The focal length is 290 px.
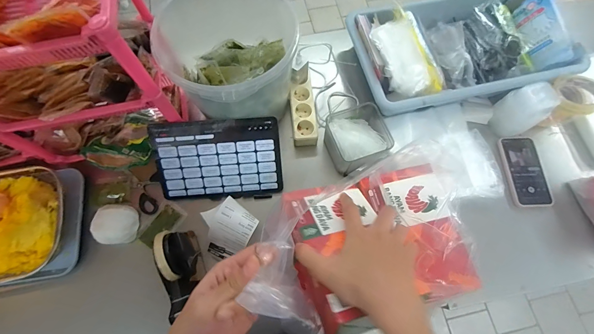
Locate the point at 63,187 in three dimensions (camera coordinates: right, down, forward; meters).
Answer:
(-0.470, 0.041, 0.580)

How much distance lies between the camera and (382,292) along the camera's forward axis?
0.835 feet

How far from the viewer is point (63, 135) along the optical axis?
1.868 feet

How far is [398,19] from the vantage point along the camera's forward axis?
0.619 m

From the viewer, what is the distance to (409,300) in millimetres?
248

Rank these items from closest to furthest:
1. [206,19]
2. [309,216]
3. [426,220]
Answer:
1. [309,216]
2. [426,220]
3. [206,19]

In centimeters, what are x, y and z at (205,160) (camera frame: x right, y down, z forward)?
(-18.5, -1.3, 58.0)

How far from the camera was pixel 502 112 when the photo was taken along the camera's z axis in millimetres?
665

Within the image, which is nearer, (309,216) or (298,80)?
(309,216)

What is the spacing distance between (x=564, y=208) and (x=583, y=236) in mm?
67

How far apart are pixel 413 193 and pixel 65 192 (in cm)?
65.5

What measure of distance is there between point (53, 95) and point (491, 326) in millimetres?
1749

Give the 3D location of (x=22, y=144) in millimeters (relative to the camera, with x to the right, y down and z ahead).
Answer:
(-549, -46, 576)

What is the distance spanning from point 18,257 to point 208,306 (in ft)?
1.776

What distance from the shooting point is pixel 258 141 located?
0.575 metres

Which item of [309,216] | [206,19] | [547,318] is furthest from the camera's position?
[547,318]

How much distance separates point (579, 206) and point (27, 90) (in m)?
1.104

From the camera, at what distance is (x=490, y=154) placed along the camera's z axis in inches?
25.11

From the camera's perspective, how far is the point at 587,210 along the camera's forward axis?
625 mm

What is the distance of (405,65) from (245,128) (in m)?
0.363

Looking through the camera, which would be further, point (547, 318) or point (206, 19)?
point (547, 318)

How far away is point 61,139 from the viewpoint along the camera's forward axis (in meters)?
0.566

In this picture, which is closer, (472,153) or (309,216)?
(309,216)
